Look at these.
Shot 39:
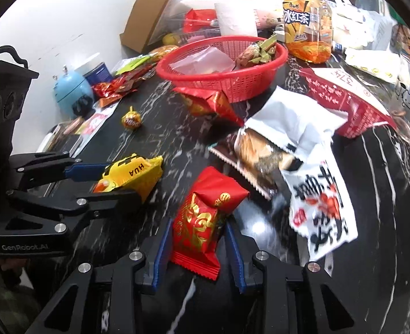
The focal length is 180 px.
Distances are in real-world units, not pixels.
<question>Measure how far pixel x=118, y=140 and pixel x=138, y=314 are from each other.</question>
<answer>22 cm</answer>
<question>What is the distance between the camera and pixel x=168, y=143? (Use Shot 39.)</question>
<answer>19 cm</answer>
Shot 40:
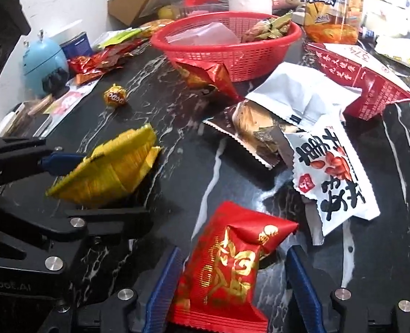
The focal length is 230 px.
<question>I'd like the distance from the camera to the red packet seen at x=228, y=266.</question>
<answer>10 cm</answer>
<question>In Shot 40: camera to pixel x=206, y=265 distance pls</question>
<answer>10 cm</answer>
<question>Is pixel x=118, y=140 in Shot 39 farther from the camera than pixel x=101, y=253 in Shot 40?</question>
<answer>yes</answer>
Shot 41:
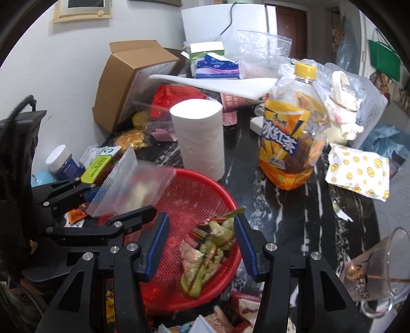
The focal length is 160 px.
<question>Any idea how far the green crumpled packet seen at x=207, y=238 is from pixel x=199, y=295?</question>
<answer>6 cm</answer>
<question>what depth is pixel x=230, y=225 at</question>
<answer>15 cm</answer>
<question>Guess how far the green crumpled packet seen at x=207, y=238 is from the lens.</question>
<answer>15 cm</answer>
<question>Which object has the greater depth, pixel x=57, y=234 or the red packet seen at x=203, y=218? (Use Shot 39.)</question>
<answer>the red packet seen at x=203, y=218</answer>
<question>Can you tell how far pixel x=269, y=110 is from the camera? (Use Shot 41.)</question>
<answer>19 cm</answer>
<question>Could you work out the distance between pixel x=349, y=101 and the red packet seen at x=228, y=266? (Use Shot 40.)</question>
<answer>14 cm</answer>
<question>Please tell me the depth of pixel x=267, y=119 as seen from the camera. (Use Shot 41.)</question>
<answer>20 cm</answer>
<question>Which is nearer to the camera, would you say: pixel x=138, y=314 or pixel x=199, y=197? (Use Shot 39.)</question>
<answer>pixel x=138, y=314</answer>
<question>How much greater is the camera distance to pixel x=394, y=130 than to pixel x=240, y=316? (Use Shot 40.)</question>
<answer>8 cm</answer>
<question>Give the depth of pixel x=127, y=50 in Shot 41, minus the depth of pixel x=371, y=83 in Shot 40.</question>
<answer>14 cm</answer>
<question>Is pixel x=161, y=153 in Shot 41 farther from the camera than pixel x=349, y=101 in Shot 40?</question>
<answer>yes</answer>
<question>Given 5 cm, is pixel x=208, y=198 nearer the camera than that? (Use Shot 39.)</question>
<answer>no</answer>
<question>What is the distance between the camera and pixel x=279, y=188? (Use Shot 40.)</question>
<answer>15 cm</answer>
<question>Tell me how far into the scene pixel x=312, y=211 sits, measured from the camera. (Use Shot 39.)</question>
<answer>9 cm</answer>
